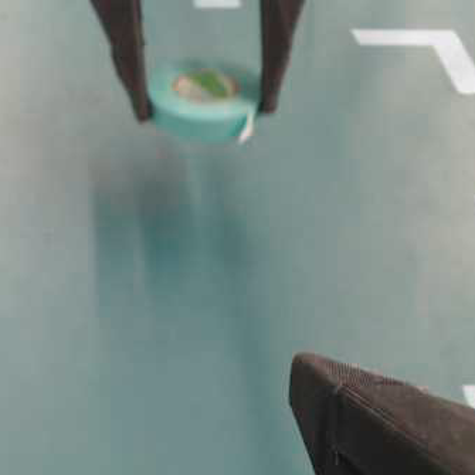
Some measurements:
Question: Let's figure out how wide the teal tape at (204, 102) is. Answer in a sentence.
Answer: Measured across, the teal tape at (204, 102) comes to 4.3 centimeters.

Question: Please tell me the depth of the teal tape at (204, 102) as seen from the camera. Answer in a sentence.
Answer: The teal tape at (204, 102) appears at a camera distance of 35.8 centimeters.

